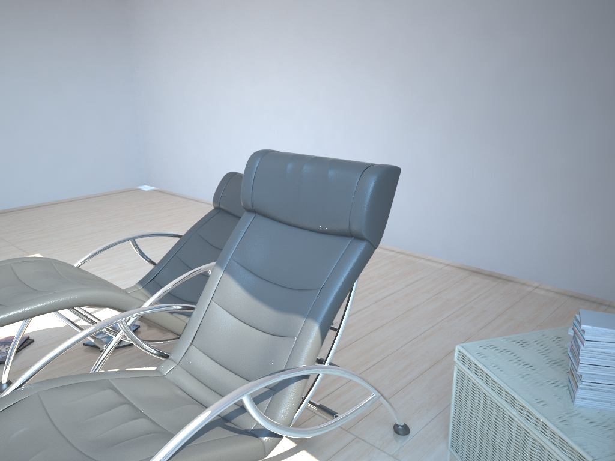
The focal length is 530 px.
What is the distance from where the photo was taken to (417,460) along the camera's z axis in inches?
89.4

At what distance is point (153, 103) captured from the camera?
282 inches

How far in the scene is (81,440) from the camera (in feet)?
5.37

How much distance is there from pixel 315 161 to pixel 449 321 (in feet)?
6.05

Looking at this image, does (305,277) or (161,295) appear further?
(161,295)

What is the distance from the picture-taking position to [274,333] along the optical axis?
208 centimetres

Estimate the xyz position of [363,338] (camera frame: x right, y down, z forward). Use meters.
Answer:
(0.35, 0.67, 3.32)

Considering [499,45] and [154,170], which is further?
[154,170]

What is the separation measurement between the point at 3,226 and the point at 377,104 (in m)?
4.25

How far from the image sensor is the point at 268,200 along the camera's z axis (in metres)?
2.34

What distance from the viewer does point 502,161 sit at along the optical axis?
4048 millimetres

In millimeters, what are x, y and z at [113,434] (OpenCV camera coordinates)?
(-609, 643, 1675)

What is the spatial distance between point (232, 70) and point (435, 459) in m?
4.78

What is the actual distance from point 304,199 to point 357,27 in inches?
119

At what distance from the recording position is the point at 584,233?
376 cm

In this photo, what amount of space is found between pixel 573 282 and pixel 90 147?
5960 millimetres

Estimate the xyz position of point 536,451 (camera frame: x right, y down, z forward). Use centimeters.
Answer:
(77, 74, 178)

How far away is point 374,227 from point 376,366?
4.17ft

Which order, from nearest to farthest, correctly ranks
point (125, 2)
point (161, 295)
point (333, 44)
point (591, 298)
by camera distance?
point (161, 295) → point (591, 298) → point (333, 44) → point (125, 2)

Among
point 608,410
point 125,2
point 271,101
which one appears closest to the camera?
point 608,410

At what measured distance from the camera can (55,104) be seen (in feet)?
21.8

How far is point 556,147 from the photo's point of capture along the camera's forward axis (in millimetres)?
3763

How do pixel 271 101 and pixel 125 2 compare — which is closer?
pixel 271 101
